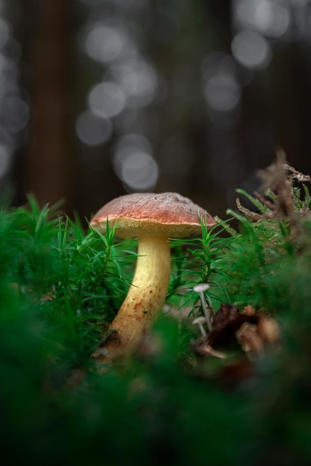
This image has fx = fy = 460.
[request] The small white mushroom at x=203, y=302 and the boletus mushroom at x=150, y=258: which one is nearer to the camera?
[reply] the small white mushroom
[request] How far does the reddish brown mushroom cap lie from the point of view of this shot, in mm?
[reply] 250 mm
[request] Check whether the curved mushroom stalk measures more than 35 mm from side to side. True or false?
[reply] false
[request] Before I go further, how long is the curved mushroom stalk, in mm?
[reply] 76 mm
